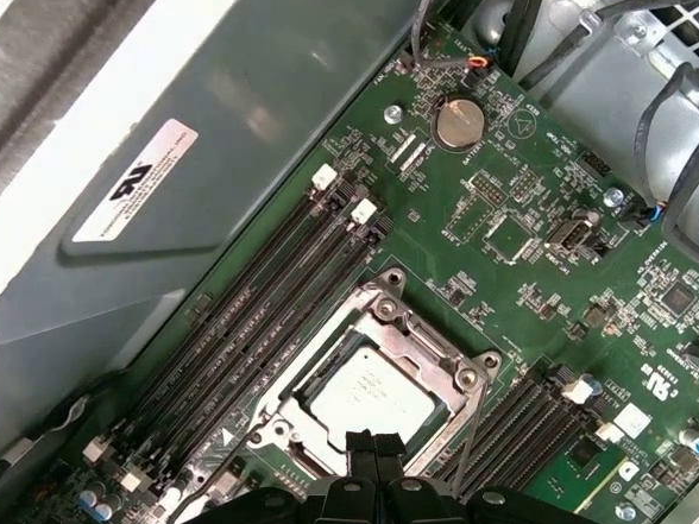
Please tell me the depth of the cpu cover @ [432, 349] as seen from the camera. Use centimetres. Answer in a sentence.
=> The cpu cover @ [432, 349] is at a depth of 20 cm.
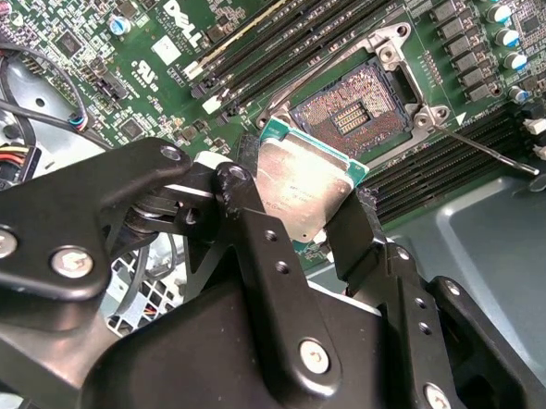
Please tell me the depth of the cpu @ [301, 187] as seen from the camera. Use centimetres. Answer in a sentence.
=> The cpu @ [301, 187] is at a depth of 15 cm.
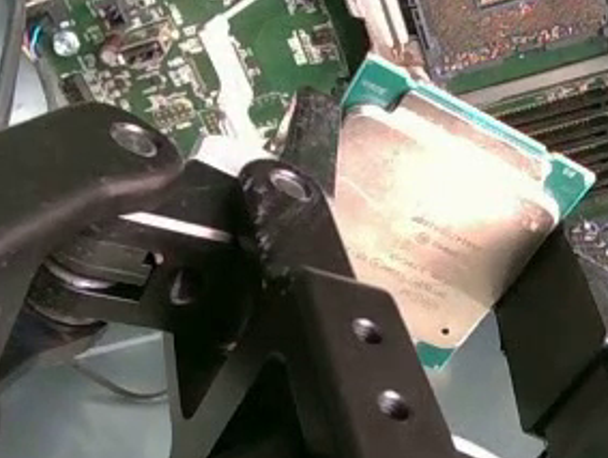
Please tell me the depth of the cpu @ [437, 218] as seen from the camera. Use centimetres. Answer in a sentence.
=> The cpu @ [437, 218] is at a depth of 14 cm.
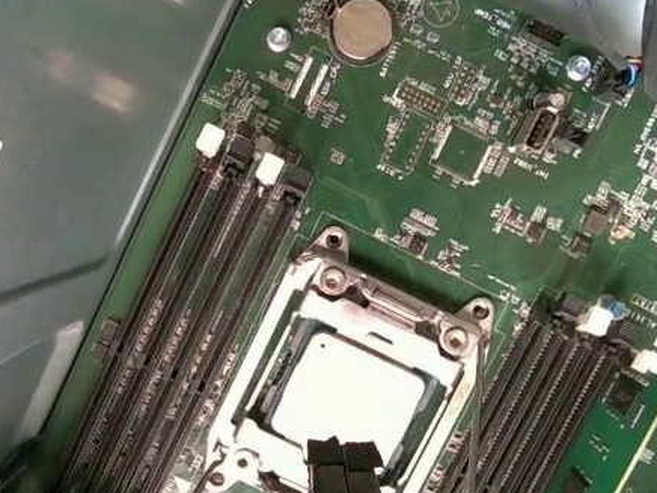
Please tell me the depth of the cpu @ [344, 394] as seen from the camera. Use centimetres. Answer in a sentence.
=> The cpu @ [344, 394] is at a depth of 20 cm.
